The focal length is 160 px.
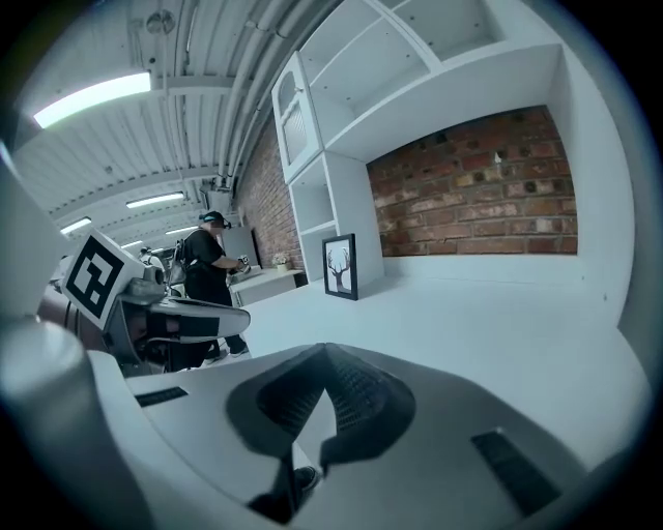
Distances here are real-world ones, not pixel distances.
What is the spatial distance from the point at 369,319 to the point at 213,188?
4.225 meters

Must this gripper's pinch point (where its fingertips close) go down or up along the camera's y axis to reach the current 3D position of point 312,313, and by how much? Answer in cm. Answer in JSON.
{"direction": "down", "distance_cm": 8.1}

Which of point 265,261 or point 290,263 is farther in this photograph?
point 265,261

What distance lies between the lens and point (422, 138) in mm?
450

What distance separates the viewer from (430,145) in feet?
1.442

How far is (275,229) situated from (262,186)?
0.633 m

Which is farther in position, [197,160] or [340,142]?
[197,160]

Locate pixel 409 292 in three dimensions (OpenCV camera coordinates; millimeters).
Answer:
(247, 76, 438)

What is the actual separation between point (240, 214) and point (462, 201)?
3.731m

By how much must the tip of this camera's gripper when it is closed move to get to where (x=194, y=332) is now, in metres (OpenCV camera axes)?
(-0.111, 0.005, 0.000)

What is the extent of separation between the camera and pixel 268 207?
69.64 inches

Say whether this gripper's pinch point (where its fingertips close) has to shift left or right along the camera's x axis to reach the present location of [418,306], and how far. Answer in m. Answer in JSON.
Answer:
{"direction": "right", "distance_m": 0.225}

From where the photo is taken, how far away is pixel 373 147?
1.547 feet

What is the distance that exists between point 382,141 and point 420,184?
0.225m

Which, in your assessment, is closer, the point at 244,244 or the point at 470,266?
the point at 470,266

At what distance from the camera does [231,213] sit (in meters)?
3.205

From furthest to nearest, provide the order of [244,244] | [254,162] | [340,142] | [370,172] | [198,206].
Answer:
[198,206] → [244,244] → [254,162] → [370,172] → [340,142]

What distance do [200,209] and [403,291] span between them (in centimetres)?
513.3

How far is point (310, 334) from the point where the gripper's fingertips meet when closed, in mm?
249

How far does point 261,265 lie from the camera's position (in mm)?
2597

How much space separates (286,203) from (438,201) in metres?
1.278

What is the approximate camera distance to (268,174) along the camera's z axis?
5.192 feet

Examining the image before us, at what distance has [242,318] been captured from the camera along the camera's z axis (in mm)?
143

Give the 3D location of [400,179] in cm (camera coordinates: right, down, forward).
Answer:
(30.8, -37.5, 58.0)

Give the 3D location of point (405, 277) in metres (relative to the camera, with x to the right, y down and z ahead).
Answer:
(0.300, 0.041, 0.567)

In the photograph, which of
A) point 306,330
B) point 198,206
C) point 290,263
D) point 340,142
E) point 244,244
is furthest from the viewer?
point 198,206

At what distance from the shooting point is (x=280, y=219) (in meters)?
1.598
